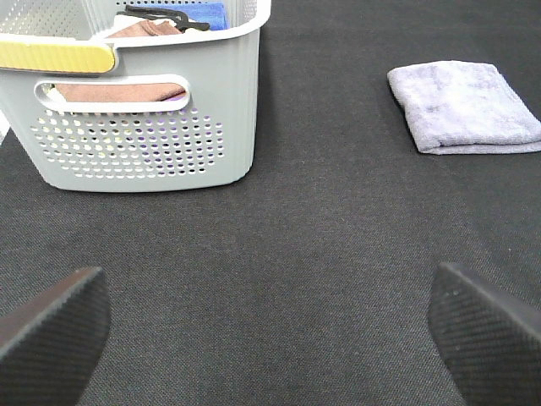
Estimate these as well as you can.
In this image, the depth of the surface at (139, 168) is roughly 39.9 centimeters.
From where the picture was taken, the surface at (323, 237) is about 40.5 centimeters away.
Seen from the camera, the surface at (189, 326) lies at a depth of 34.7 centimeters.
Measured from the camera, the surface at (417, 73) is 53.8 centimeters away.
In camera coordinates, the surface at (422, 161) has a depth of 47.5 centimeters.
